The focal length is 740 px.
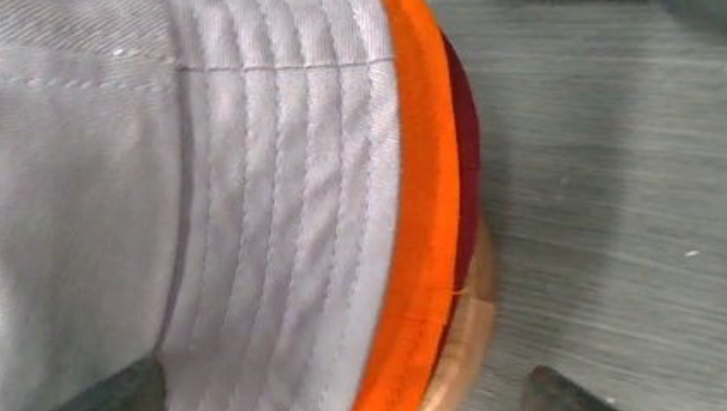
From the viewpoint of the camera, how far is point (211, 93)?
0.143 meters

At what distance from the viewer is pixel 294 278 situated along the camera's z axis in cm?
15.2

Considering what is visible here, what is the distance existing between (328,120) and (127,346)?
6.0cm

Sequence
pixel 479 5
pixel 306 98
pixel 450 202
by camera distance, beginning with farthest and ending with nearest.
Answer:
pixel 479 5 > pixel 450 202 > pixel 306 98

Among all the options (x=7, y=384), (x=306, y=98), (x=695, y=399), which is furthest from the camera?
(x=695, y=399)

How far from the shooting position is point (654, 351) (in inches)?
10.02

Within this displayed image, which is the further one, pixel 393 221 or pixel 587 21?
pixel 587 21

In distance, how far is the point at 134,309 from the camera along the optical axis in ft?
0.433

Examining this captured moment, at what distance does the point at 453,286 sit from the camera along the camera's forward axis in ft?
0.599

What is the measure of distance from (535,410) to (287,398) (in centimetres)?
5.3

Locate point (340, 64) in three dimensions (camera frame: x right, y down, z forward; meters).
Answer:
(-0.005, -0.029, 0.157)

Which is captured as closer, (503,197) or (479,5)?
(503,197)

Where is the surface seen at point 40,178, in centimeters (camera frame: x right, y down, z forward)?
(-5.1, -0.4, 11.7)

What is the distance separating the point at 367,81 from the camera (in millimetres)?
158

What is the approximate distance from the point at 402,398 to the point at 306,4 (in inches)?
3.62

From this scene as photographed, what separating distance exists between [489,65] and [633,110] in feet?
0.208

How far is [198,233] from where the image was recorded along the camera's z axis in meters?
0.140

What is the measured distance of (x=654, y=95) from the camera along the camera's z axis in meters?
0.275

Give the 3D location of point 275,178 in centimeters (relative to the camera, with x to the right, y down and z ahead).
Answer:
(-1.8, -0.5, 14.9)

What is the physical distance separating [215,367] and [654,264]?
0.175m

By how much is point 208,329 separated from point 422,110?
7.1 centimetres

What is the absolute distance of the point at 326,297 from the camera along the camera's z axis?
155 mm

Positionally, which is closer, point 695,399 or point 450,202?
point 450,202
